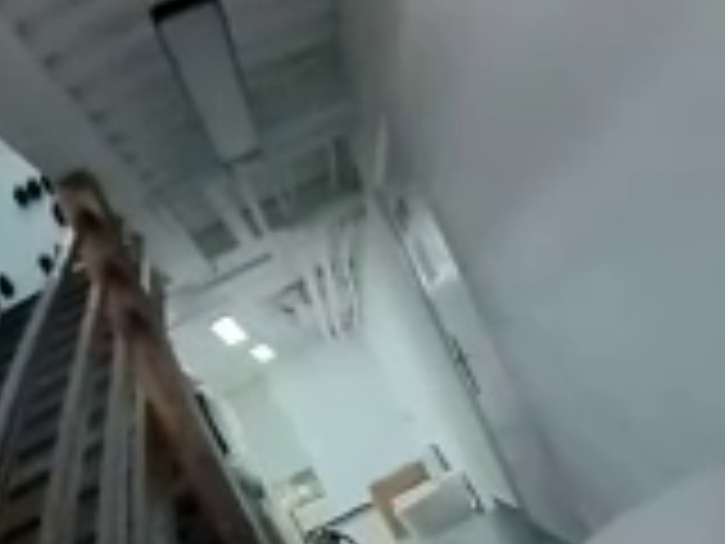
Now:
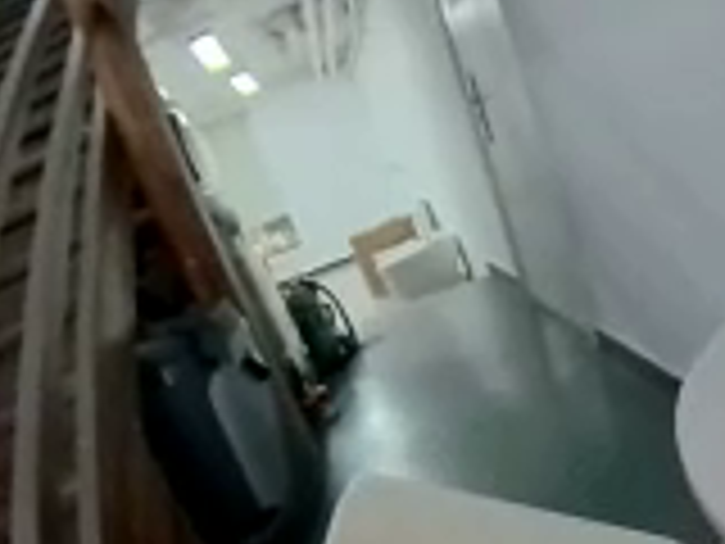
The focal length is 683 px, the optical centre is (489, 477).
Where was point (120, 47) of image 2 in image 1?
[153, 346]
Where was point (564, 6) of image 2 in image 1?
[512, 283]
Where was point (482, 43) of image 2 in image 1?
[457, 310]
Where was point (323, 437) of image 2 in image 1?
out of view
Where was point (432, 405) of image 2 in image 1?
out of view
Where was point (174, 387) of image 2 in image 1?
out of view
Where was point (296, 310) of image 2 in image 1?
out of view
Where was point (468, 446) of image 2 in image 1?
out of view
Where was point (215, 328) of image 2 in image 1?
out of view
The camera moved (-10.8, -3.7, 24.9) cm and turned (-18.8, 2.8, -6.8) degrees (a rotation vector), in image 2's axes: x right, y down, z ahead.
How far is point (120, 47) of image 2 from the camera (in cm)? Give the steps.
Match in image 1: (153, 346)
Lens distortion: too large to triangulate
Estimated depth ~ 179.9 cm
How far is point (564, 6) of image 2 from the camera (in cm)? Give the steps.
Match in image 1: (512, 283)
Lens distortion: too large to triangulate
Estimated depth ~ 159.2 cm
